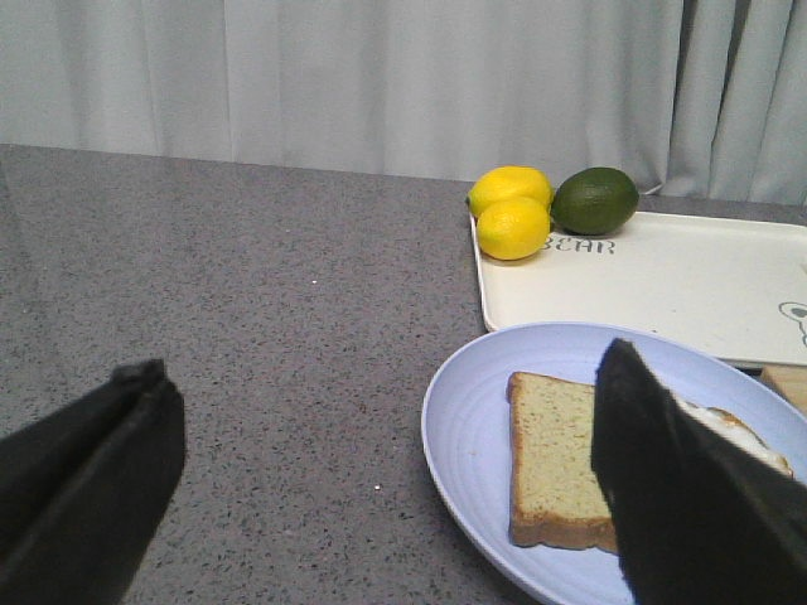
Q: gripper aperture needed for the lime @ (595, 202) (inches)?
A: 3.2 in
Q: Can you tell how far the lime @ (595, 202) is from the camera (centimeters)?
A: 60.1 cm
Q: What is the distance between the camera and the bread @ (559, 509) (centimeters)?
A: 29.5 cm
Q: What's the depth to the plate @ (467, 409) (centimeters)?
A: 37.5 cm
